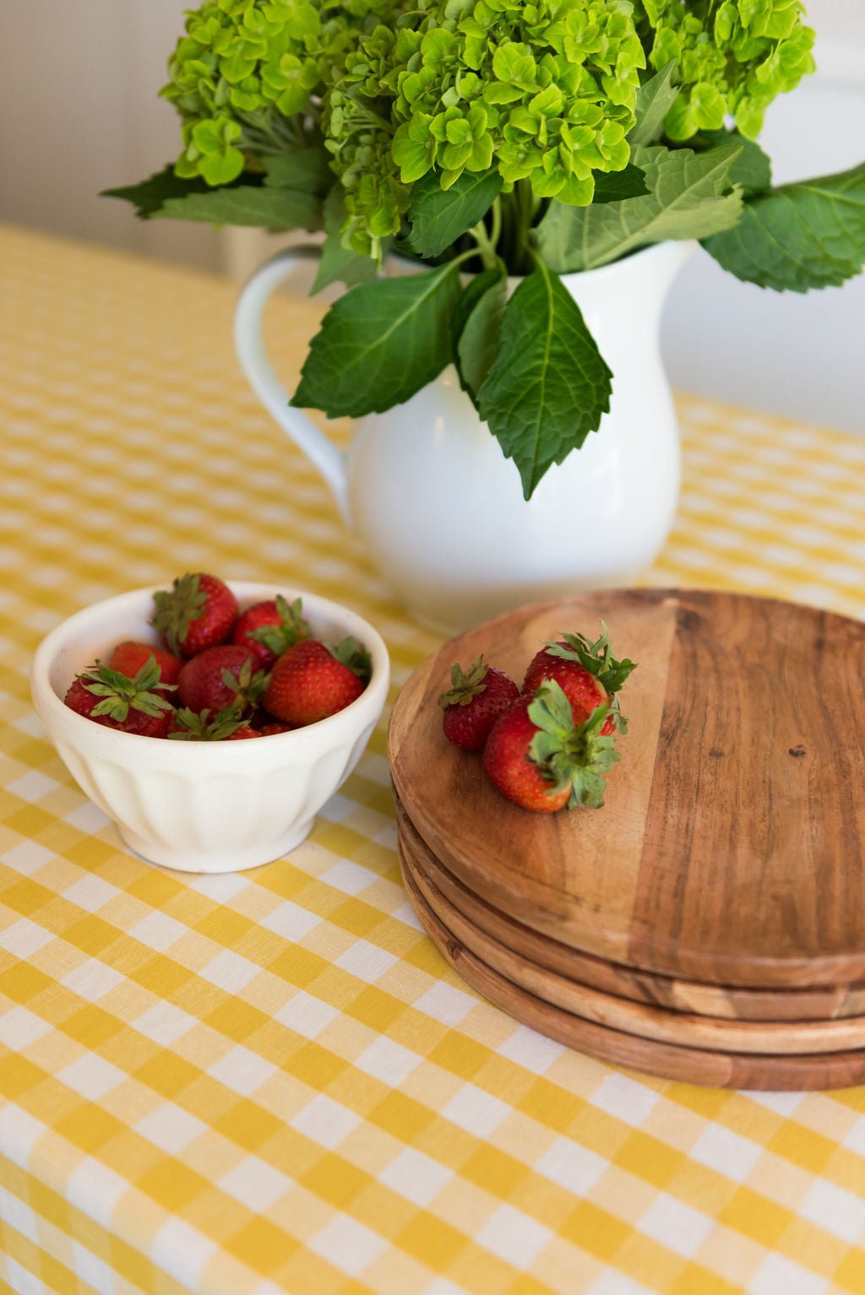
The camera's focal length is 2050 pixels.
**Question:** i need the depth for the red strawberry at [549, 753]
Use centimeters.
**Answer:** Roughly 67.1 cm from the viewpoint.

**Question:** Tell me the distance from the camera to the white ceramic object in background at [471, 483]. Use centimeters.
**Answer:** The depth is 82.1 cm.

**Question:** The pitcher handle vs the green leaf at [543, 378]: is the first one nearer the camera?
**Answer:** No.

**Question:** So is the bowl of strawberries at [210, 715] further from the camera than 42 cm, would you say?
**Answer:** Yes.

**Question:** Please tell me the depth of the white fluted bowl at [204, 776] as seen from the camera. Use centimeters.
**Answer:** Close to 68.1 cm.

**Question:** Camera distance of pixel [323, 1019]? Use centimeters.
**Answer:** I'd estimate 66.9 cm.

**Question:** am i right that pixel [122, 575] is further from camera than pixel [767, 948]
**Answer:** Yes.

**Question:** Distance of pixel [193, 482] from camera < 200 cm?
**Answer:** Yes.

